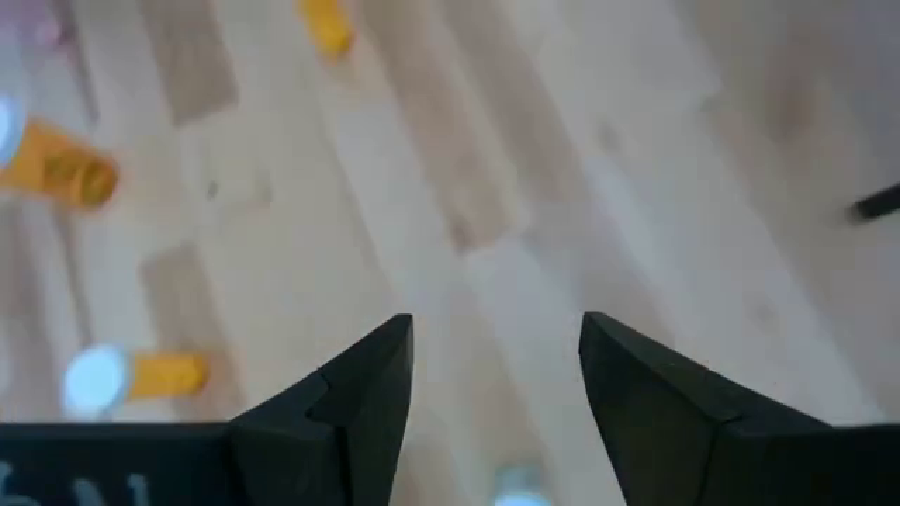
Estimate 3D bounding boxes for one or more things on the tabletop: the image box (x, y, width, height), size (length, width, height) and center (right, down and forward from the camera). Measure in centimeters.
yellow plastic object: [128, 354, 80, 47]; [2.0, 0.8, 5.3]; [-13.7, 6.1, 22.4] cm

